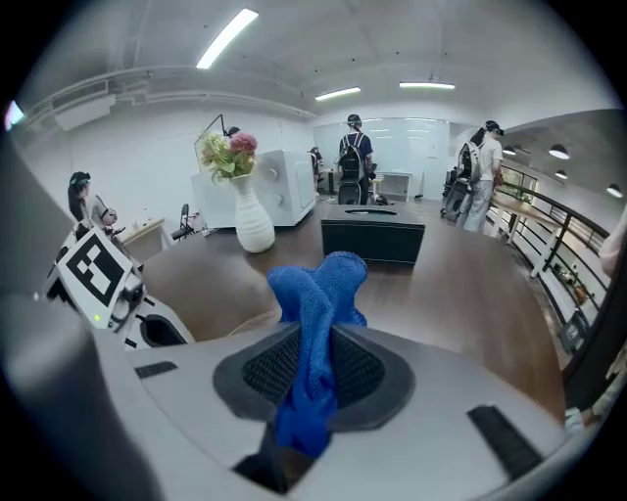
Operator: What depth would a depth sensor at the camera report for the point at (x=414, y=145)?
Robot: approximately 3.23 m
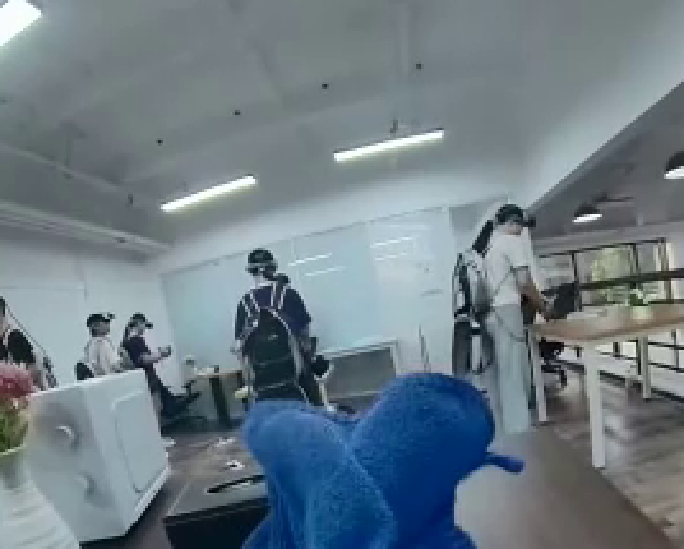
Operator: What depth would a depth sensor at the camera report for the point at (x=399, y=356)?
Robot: approximately 4.95 m
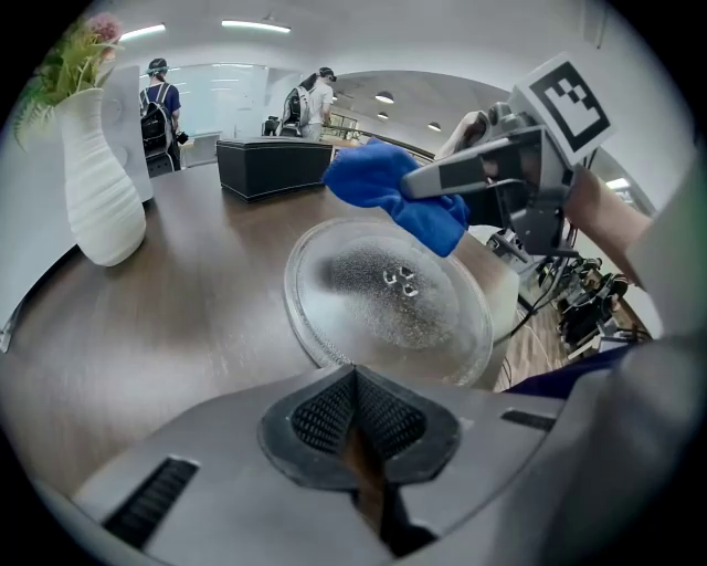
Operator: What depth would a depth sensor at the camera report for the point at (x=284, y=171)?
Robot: approximately 0.26 m
